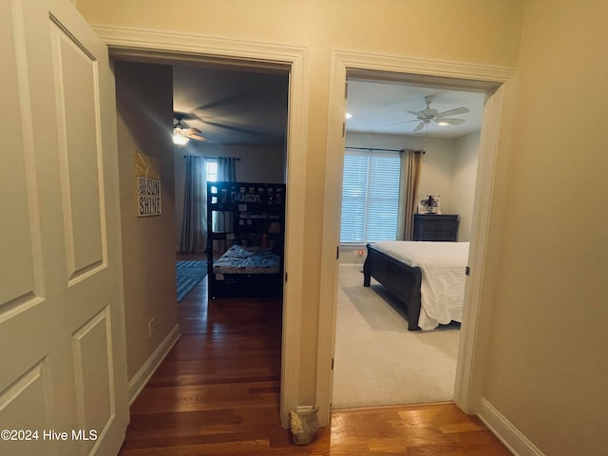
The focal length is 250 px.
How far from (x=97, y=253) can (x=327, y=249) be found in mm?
1072

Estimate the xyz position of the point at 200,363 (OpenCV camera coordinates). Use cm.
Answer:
(-84, 111, 208)

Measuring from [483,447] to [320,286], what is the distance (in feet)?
4.20

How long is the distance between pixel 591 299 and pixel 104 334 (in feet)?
7.09

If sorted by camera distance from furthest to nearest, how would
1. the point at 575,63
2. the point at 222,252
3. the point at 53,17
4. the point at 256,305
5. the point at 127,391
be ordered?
the point at 222,252, the point at 256,305, the point at 127,391, the point at 575,63, the point at 53,17

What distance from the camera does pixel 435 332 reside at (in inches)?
108

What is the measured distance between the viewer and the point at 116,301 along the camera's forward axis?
128 centimetres

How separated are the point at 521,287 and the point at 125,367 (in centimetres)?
221

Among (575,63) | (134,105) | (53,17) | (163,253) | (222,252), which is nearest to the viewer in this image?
(53,17)

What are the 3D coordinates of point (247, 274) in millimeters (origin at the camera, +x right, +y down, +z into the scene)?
(-785, 640, 3539)

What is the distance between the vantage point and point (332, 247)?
140cm

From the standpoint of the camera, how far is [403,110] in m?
3.78

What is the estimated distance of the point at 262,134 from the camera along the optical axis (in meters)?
5.05

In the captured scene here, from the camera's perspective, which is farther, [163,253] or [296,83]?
[163,253]

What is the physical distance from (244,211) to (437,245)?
276 cm

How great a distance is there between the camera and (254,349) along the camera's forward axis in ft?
7.57

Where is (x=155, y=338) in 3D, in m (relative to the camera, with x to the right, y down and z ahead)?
(-1.17, 0.87, 2.01)

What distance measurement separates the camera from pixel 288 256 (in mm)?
1393

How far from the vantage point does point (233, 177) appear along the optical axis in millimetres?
6191

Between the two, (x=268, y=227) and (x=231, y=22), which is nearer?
(x=231, y=22)

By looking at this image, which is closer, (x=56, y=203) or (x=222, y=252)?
(x=56, y=203)

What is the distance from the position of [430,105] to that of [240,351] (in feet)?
12.9

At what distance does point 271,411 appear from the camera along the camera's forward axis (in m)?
1.61
